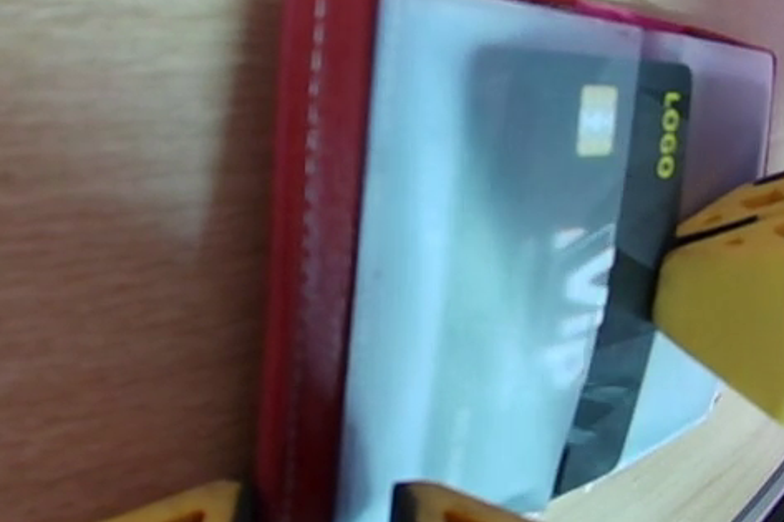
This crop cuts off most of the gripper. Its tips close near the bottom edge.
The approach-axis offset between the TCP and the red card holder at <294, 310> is 0.7cm.
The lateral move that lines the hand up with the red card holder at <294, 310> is 0.5cm left.
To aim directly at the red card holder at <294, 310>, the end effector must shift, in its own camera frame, up.
